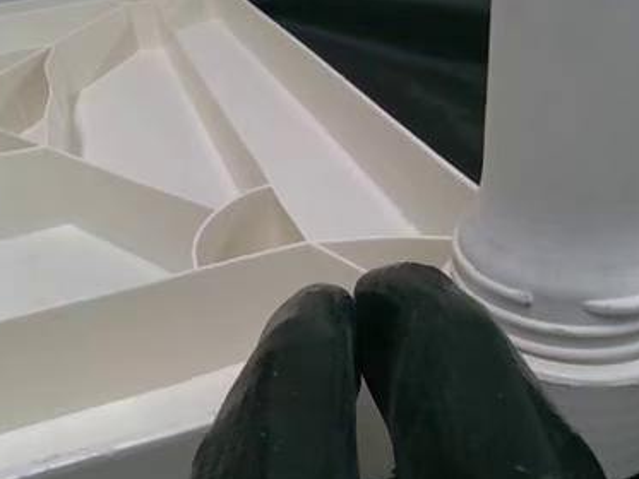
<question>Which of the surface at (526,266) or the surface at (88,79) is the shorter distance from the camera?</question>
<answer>surface at (526,266)</answer>
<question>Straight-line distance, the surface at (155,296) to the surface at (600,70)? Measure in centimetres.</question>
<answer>9.5</answer>
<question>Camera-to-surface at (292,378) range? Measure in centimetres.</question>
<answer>6.9</answer>
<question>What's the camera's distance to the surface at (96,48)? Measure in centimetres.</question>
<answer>38.7</answer>
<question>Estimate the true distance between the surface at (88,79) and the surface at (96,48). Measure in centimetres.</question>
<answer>2.1</answer>
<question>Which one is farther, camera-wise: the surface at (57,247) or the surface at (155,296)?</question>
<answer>surface at (57,247)</answer>
